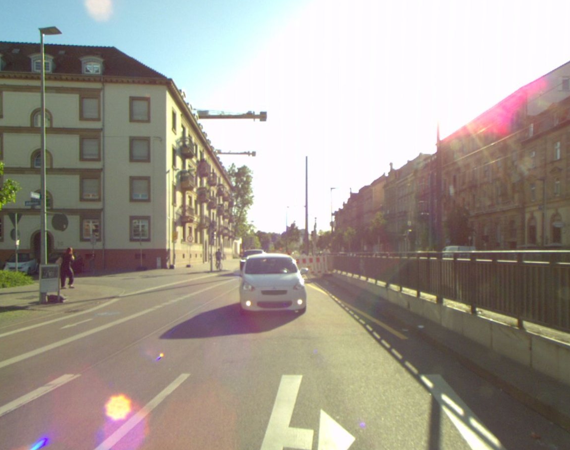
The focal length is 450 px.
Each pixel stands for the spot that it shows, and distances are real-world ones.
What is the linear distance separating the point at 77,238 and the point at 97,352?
29.8 m

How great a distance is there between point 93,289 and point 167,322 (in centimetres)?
1001

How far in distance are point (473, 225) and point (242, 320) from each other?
5887 cm

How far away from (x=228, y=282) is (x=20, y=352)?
1571 cm

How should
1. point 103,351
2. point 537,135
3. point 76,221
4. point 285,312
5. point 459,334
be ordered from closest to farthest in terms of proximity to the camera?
point 459,334 → point 103,351 → point 285,312 → point 76,221 → point 537,135

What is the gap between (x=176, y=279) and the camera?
26.0 m

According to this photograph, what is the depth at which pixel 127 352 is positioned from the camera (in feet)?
25.3

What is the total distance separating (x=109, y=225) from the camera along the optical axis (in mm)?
35108

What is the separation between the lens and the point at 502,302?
6.25m

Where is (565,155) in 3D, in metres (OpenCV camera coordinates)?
(25.87, -6.27, 44.77)

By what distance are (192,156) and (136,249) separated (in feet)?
42.7

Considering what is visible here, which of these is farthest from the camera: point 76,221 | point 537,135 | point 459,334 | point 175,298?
point 537,135

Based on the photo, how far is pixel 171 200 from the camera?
37429mm

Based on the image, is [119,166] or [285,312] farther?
[119,166]

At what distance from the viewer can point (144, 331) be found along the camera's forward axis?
9833 mm

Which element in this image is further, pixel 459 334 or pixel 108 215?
pixel 108 215

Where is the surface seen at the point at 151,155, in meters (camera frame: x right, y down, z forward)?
(-10.82, -5.45, 36.11)

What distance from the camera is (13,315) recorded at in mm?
12221

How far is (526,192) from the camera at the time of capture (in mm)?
51219

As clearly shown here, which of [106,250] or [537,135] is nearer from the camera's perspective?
[106,250]

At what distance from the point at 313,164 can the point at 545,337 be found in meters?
36.2

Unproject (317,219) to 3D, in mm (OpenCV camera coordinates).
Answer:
(2825, -453, 43008)

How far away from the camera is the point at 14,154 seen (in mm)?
34028
